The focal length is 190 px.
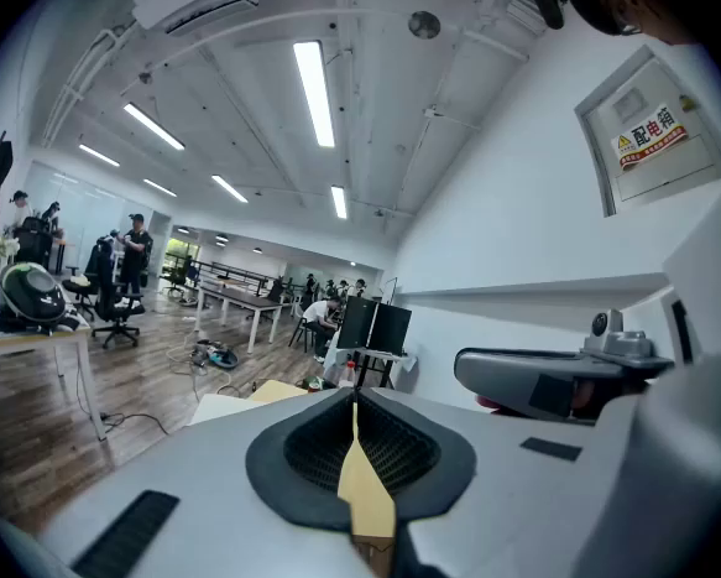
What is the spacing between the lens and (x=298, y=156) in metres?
3.00

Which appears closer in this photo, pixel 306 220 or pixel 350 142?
pixel 350 142

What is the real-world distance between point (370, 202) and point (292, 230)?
8.093 feet

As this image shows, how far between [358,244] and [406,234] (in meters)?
1.51

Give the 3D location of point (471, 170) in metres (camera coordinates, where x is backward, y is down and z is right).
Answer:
(-1.431, -1.096, 1.026)

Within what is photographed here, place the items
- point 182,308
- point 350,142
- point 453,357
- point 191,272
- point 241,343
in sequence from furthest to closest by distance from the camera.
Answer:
point 191,272 → point 182,308 → point 241,343 → point 350,142 → point 453,357

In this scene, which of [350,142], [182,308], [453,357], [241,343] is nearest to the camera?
[453,357]

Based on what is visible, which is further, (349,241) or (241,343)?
(349,241)

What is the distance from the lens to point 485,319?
1.12 m

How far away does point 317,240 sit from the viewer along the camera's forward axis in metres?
5.06

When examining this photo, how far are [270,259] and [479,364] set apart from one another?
6.19 metres

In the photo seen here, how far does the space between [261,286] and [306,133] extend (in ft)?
12.98

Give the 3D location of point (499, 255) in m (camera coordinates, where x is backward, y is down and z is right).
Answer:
(-0.946, -0.198, 0.802)

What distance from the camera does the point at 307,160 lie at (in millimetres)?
3084

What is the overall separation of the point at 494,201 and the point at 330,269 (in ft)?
15.64

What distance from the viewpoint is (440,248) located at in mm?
1891

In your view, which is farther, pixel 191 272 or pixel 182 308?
pixel 191 272

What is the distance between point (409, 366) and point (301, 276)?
4.70 metres

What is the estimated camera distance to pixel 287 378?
6.971ft

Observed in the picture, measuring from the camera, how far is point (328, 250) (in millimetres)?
5040

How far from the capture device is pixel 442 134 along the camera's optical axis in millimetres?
1666

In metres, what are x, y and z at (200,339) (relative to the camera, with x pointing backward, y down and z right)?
(-2.218, 0.746, -2.381)

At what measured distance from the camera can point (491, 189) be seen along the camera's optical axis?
1.09 m
